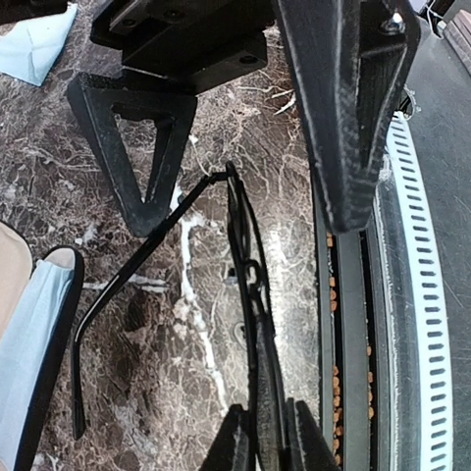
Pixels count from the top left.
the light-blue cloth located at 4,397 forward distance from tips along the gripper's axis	3.3 centimeters
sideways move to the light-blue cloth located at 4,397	16.1 centimeters left
